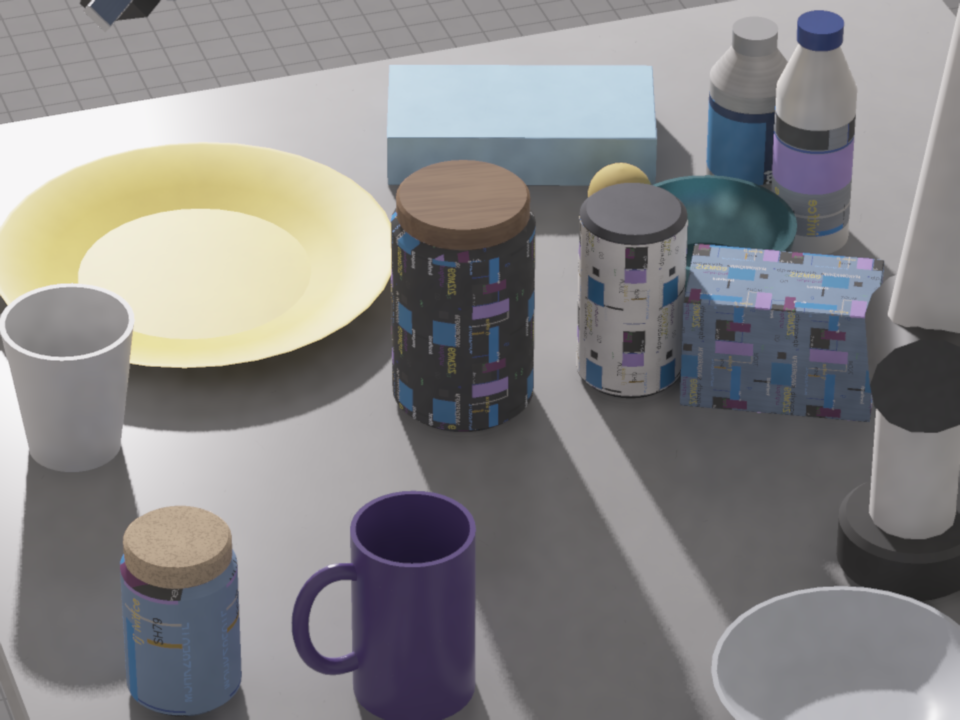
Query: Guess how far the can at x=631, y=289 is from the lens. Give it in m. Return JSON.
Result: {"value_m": 2.61}
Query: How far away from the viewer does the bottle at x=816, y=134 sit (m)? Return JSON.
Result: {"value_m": 2.74}
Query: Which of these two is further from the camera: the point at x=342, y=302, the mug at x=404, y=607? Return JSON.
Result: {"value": "point at x=342, y=302"}
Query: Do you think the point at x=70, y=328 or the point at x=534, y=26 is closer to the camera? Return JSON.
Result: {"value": "point at x=70, y=328"}
